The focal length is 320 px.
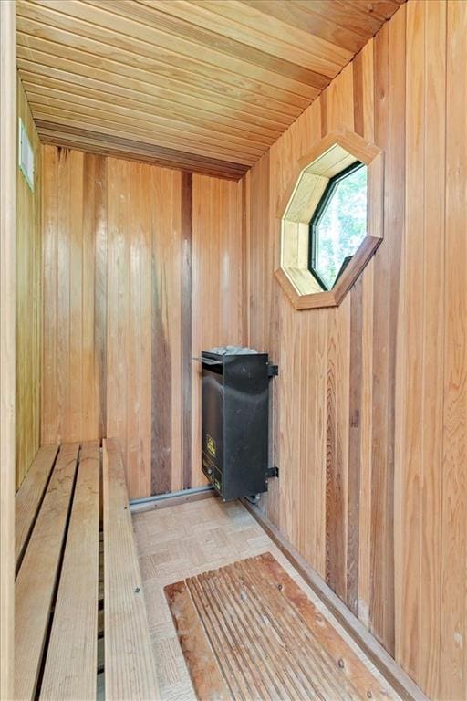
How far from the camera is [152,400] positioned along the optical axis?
97.7 inches

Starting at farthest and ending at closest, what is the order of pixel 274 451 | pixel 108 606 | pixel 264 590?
pixel 274 451
pixel 264 590
pixel 108 606

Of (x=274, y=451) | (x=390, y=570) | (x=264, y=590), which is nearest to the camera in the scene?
(x=390, y=570)

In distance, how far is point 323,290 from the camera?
1946 mm

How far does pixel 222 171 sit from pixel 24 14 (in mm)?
1445

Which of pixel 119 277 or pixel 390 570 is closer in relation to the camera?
pixel 390 570

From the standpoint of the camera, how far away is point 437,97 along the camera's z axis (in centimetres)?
111

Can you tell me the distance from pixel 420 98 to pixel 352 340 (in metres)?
0.93

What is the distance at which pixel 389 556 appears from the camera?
130 centimetres

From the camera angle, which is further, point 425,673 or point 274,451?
point 274,451

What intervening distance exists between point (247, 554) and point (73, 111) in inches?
107

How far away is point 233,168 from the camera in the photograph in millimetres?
2453

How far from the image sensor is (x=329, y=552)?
5.36ft

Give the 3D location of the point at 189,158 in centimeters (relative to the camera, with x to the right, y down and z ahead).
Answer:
(-31, -136, 230)

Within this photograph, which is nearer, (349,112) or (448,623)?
(448,623)

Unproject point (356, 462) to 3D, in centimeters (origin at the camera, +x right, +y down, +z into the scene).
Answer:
(56, 51, 148)

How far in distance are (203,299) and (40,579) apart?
77.7 inches

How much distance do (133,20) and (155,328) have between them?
5.43 feet

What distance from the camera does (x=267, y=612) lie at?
1494 mm

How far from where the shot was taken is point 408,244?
4.02ft

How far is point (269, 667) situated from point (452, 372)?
1.30 meters

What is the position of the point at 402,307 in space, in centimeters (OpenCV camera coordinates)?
(65, -17, 125)

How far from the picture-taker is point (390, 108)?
4.25 feet
